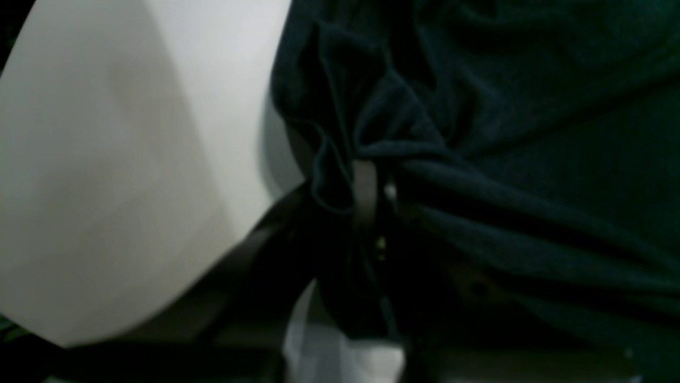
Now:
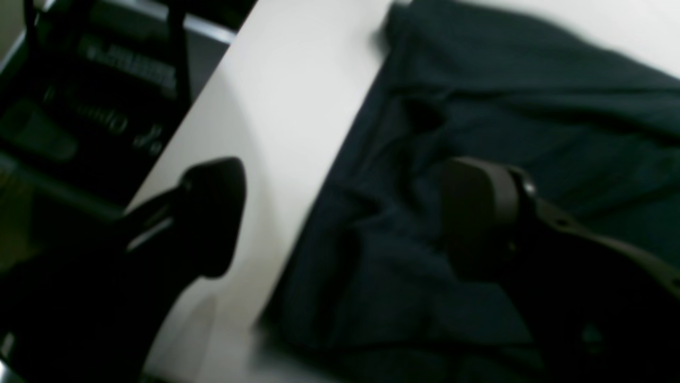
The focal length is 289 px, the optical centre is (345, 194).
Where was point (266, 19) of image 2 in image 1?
out of view
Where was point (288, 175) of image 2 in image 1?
[211, 59]
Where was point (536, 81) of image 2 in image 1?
out of view
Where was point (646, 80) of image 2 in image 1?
out of view
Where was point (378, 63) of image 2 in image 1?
out of view
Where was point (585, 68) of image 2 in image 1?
out of view
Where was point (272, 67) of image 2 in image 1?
out of view
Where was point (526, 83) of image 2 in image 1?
out of view
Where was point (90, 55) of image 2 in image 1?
out of view
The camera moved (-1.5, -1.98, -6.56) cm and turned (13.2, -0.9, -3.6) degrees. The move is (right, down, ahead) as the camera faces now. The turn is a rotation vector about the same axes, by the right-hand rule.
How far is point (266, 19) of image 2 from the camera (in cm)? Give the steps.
Same point in image 1: out of view, so can't triangulate
Depth ~ 24.8 cm
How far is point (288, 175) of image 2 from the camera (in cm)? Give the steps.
Same point in image 1: (211, 59)
Lens distortion: small
With the camera's turn undone = (211, 59) rotated by (-13.2, 0.9, 3.6) degrees = (233, 127)
Disparity in x = 233 - 288 = -55 px
Pixels from centre = 233 - 345 = -112 px
Depth = (focal length * move right - pixels from centre * move ahead) / disparity = (289 * (-1.5) - (-112) * (-6.56)) / (-55) = (-433.5 - 734.72) / (-55) = -1168.22 / (-55) = 21.2 cm
